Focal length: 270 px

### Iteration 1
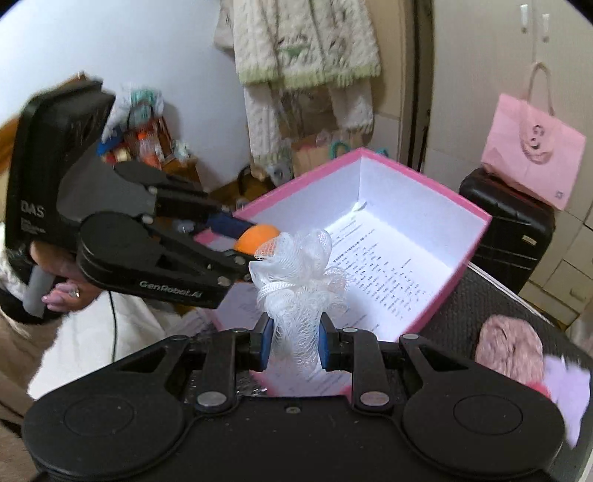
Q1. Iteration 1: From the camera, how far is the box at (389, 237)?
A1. Approximately 390 millimetres

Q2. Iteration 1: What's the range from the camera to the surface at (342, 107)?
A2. Approximately 1076 millimetres


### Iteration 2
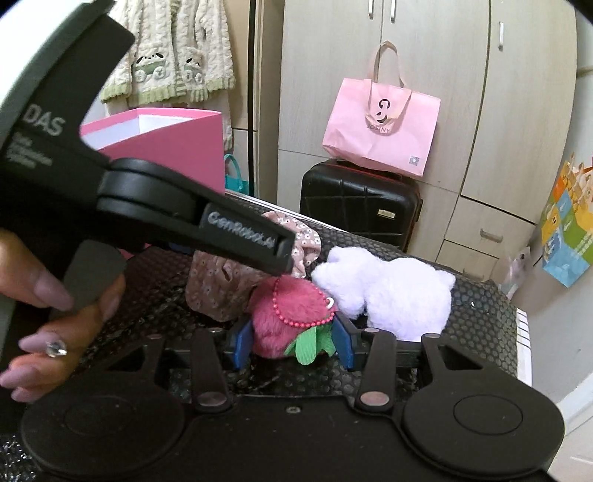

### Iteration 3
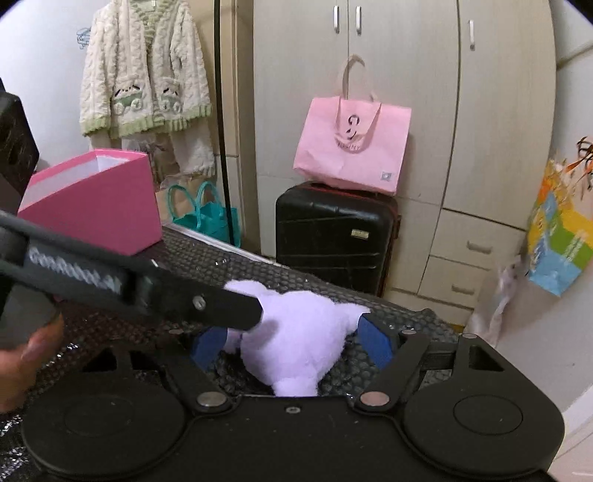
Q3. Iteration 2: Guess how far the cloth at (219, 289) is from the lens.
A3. Approximately 173 millimetres

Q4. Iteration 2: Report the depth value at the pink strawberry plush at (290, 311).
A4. Approximately 127 millimetres

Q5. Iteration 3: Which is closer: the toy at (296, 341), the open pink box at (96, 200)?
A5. The toy

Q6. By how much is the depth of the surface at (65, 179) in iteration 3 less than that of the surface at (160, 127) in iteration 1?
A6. 710 millimetres

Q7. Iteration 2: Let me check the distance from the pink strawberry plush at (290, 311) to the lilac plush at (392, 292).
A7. Approximately 76 millimetres

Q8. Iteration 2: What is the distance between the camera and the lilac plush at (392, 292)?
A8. Approximately 166 millimetres

